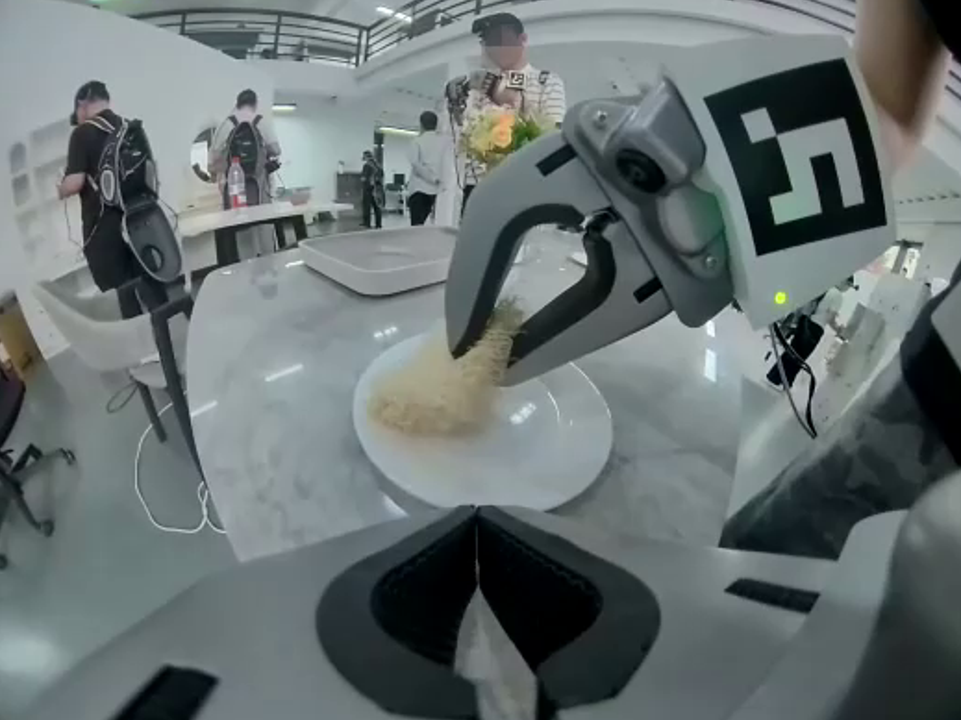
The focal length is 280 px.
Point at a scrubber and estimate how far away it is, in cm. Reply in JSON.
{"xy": [432, 395], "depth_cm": 13.3}
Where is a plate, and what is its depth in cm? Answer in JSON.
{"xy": [526, 446], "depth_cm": 14.6}
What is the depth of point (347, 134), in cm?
332.0
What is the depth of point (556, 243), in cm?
70.5
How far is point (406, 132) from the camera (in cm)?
348.3
